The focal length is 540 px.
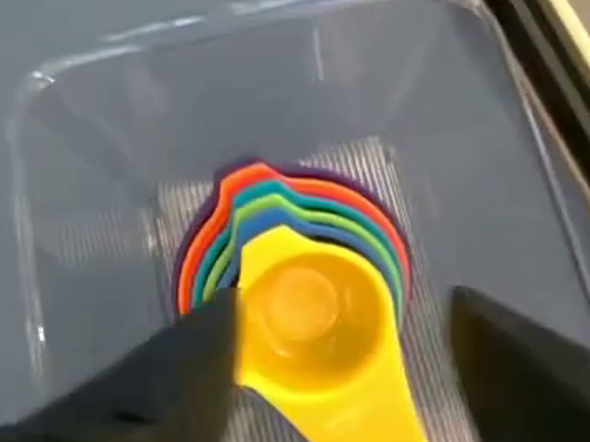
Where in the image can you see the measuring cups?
[309,318]

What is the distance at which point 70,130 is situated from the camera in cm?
27.9

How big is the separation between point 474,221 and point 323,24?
13.5cm

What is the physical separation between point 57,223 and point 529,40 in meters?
0.268

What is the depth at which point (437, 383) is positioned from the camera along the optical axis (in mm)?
250

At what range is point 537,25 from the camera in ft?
0.985

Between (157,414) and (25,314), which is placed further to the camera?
(25,314)

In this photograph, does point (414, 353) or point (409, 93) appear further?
point (409, 93)

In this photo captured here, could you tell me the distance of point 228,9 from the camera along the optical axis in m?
0.299

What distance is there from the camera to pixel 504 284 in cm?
26.4

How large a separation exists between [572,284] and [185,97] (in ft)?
0.718

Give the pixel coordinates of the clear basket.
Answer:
(44, 178)

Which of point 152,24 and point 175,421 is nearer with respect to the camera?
point 175,421

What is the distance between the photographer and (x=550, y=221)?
27.3 cm

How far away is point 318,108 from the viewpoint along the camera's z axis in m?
0.286

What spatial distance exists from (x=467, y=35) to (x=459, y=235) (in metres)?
0.114

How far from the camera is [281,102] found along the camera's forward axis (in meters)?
0.286

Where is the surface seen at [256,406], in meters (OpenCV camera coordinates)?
(-0.017, 0.083, 0.242)

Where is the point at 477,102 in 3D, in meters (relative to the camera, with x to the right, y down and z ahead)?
(0.099, -0.064, 0.290)
